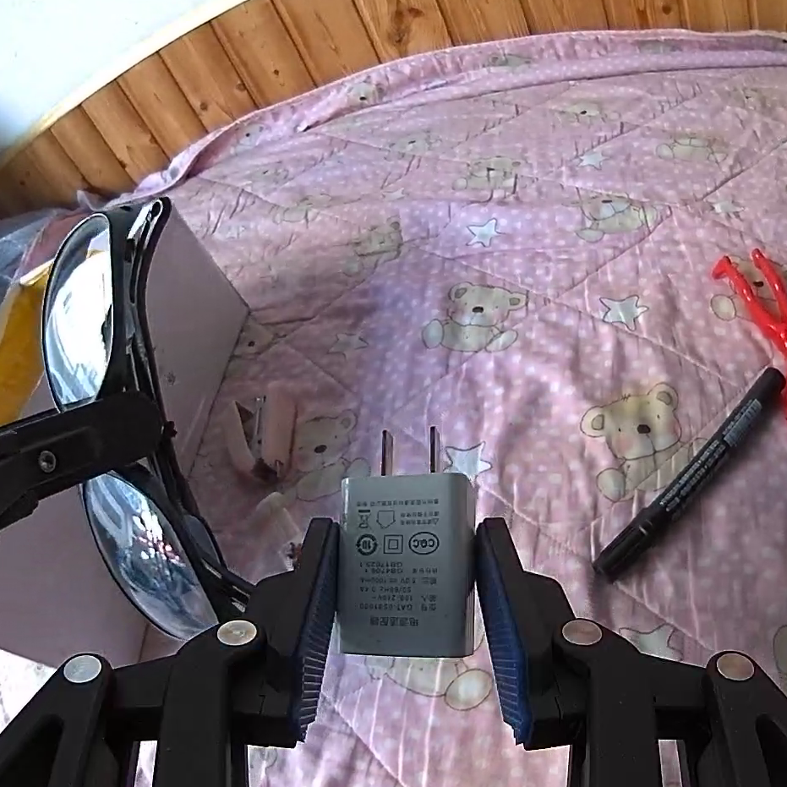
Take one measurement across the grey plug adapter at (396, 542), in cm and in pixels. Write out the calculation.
True size ~ 3.0 cm
Opposite edges: (341, 542), (472, 542)
Size in pixels = 472 - 341 = 131 px
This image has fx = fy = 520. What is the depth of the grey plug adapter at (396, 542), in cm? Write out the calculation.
Distance from the camera = focal length * true size / size in pixels = 520 * 3.0 / 131 = 11.9 cm
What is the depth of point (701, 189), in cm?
31.5
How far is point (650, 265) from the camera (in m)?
0.292
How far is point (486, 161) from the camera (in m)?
0.429
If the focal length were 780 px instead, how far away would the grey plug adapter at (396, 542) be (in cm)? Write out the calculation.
Distance from the camera = focal length * true size / size in pixels = 780 * 3.0 / 131 = 17.9 cm
